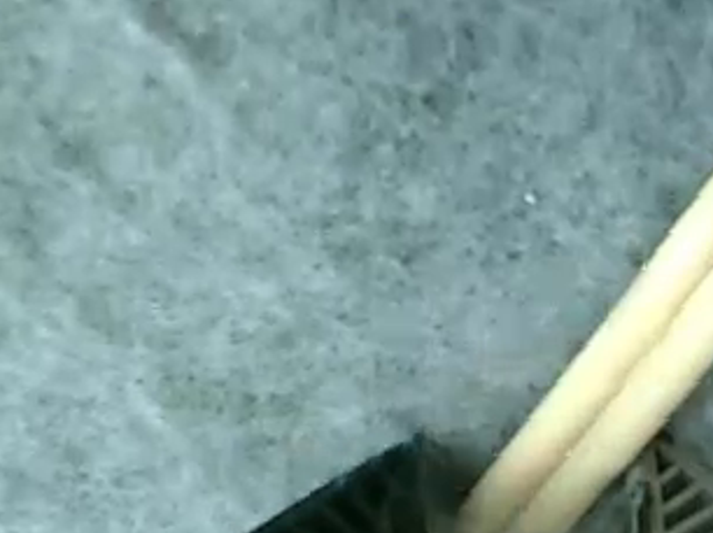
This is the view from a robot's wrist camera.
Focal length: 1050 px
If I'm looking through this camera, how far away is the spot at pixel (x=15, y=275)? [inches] 4.3 inches
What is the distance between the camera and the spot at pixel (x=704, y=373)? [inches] 4.4 inches
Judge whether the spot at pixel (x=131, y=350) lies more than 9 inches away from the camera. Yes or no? no
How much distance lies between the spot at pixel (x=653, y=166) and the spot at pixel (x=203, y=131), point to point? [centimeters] 4.3 centimeters
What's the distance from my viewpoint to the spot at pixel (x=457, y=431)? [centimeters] 11.8 centimeters
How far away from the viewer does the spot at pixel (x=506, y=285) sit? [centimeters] 10.8 centimeters
